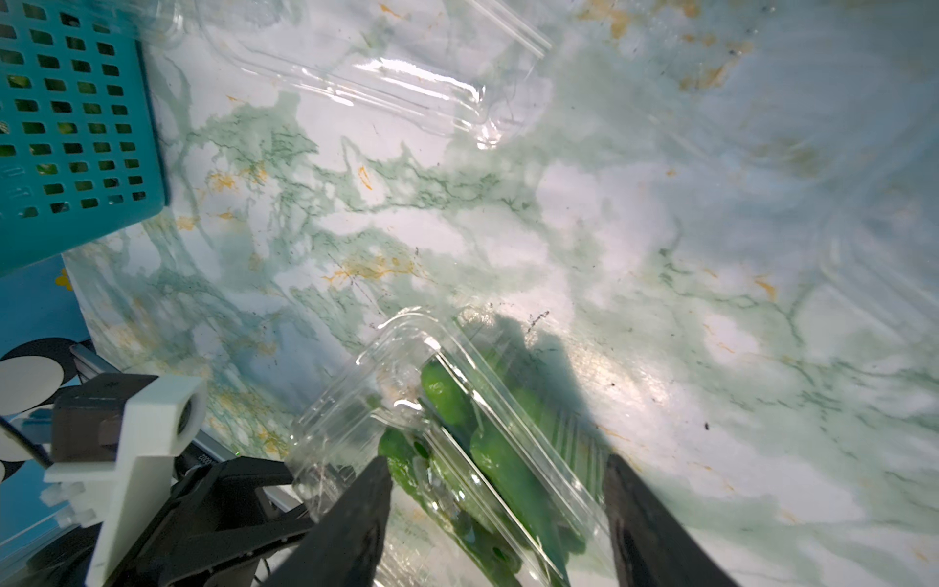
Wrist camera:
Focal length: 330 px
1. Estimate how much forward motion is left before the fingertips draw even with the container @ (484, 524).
Roughly 25 mm
